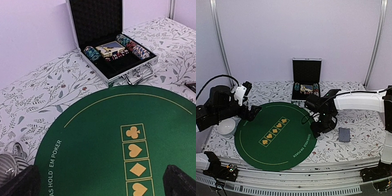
Tell me the distance from the camera to the spot at pixel (26, 73).
[1] 1818 millimetres [2] 1224 millimetres [3] 555 millimetres [4] 824 millimetres
3
Where along the depth axis is the grey striped cup located at (2, 169), counting from the camera?
[1] 594 millimetres [2] 277 millimetres
2
Give the 3D distance separating the spot at pixel (140, 18) and the grey striped cup located at (2, 169).
[1] 826 millimetres [2] 1307 millimetres
1
Camera distance of the spot at pixel (194, 25)?
[1] 2476 millimetres [2] 668 millimetres [3] 1286 millimetres
2
How far back from the lens is the spot at pixel (140, 18)?
[1] 490 millimetres [2] 961 millimetres [3] 686 millimetres [4] 1346 millimetres
3
Is the gap between the camera and the spot at pixel (118, 119) smaller than 260 millimetres?
[1] No [2] Yes
1
Say the depth of the spot at pixel (106, 141).
[1] 344 millimetres [2] 234 millimetres
1
